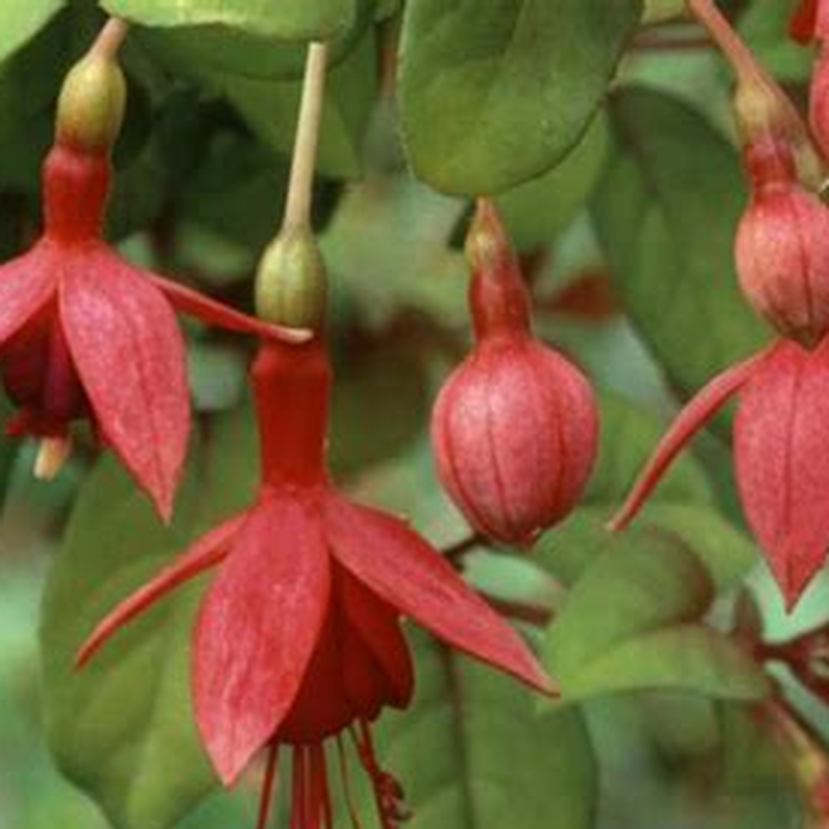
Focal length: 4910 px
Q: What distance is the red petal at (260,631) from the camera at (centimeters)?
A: 34.0 cm.
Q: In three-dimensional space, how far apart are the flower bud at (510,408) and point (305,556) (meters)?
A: It comes to 0.018 m.
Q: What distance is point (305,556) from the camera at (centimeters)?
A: Around 34.4 cm.
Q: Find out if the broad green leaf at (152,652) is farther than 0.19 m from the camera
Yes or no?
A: yes
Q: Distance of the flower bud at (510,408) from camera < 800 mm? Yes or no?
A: yes
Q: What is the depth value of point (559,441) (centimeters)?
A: I'd say 34.5 cm.
